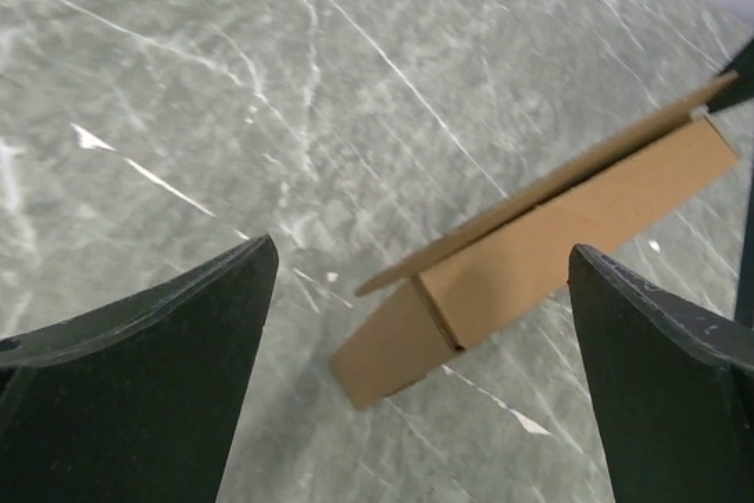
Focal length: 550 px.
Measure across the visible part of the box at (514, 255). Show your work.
Actual size: about 23.2 cm
Endpoints: (332, 367), (716, 132)
Size in the image = sqrt((716 - 332)^2 + (367 - 132)^2) = 450 px
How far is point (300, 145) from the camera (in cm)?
35.8
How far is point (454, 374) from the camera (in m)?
0.306
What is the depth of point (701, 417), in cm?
7.3
